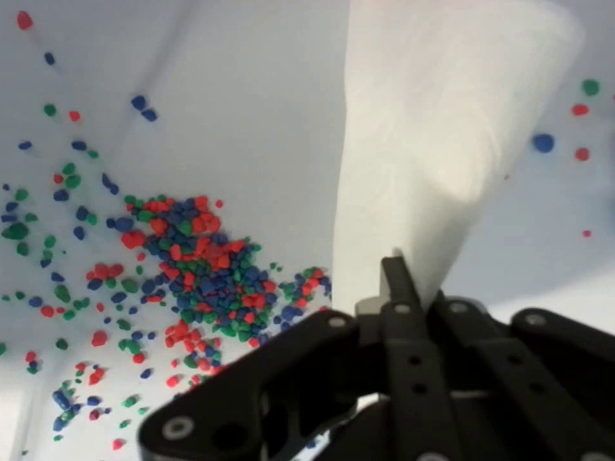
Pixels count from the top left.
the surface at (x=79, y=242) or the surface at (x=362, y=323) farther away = The surface at (x=79, y=242)
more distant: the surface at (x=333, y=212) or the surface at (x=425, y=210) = The surface at (x=333, y=212)
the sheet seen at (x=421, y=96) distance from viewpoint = 150 mm
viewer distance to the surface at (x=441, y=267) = 145 mm
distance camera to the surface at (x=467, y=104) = 145 mm
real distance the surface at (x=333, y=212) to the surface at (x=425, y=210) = 107 mm
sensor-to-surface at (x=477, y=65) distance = 143 mm
